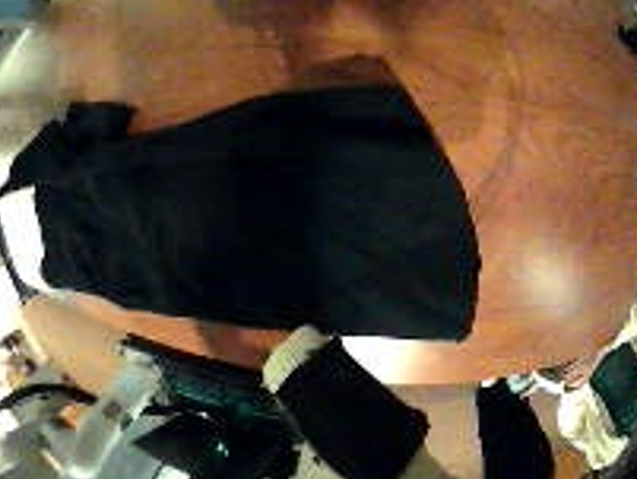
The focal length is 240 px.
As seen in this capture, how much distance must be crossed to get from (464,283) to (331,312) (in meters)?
0.12

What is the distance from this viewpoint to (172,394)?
476mm

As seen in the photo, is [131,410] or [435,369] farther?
[131,410]

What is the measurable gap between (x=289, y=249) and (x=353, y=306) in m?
0.08

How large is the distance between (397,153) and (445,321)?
152mm

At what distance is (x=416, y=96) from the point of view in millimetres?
165

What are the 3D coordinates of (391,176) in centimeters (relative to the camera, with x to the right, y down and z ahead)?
(5.6, -4.7, 17.8)

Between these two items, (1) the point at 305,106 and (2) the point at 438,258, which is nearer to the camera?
(1) the point at 305,106

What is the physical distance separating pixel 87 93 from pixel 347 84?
0.32 metres

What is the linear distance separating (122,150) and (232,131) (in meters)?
0.13

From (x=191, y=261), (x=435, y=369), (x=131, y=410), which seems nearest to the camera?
(x=191, y=261)

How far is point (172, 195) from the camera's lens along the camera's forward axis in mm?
196

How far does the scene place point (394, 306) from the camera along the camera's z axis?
0.21 metres

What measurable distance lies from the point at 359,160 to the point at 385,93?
2.01 inches

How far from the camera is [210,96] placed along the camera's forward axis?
179mm

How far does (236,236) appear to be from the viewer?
20.8 cm

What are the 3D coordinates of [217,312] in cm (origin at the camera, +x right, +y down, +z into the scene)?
(-10.9, 8.3, 24.4)

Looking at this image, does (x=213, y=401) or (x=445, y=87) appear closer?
(x=445, y=87)

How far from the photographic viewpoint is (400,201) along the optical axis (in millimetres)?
186

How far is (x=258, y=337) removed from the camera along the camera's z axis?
277mm

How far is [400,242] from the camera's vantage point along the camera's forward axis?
20.0 centimetres

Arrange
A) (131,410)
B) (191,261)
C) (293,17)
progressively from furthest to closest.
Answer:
(131,410), (191,261), (293,17)

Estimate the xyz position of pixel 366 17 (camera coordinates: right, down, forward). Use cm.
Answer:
(4.7, -17.2, 14.4)
